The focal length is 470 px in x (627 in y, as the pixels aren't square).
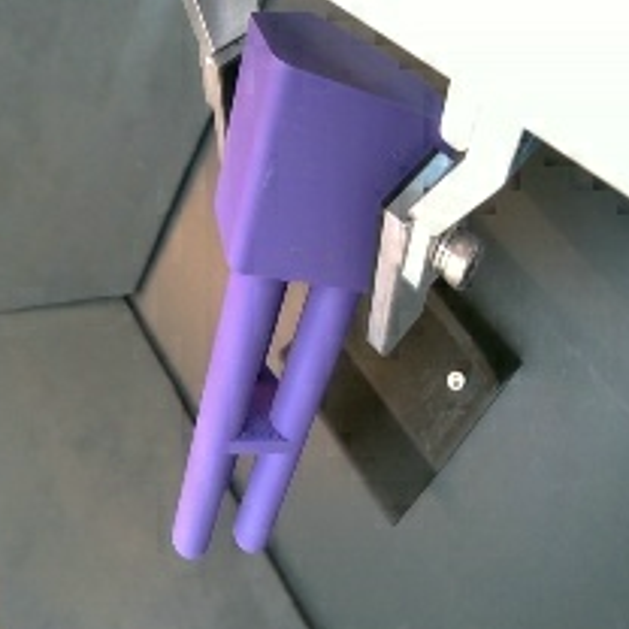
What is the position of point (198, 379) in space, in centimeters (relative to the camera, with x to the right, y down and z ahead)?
(-10.9, 4.6, 43.6)

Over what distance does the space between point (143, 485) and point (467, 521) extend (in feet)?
0.88

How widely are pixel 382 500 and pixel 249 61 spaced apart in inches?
9.53

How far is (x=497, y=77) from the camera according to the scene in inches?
2.62

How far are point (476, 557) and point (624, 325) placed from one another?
140 mm

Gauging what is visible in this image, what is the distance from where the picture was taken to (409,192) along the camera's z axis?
104mm

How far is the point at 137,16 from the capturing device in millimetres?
378

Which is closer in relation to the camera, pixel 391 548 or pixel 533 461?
pixel 533 461

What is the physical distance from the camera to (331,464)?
0.37 meters

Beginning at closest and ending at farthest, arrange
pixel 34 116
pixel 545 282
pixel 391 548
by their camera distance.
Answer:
pixel 545 282 → pixel 391 548 → pixel 34 116

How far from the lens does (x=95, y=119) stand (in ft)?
1.33

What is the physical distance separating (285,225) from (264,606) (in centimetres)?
32.6

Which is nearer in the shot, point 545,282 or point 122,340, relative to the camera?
point 545,282

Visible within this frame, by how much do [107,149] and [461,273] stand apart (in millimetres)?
396

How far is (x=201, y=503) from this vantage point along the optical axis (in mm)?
156

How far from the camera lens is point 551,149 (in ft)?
0.93

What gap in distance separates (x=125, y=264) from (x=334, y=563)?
28.9 centimetres

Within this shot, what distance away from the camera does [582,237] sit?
10.94 inches

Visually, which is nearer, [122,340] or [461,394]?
[461,394]

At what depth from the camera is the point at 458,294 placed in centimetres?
30.1

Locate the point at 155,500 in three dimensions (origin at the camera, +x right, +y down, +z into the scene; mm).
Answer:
(-139, 122, 401)

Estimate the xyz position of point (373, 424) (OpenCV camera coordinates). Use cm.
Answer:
(4.0, 5.7, 32.7)

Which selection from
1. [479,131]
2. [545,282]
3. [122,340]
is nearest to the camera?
[479,131]
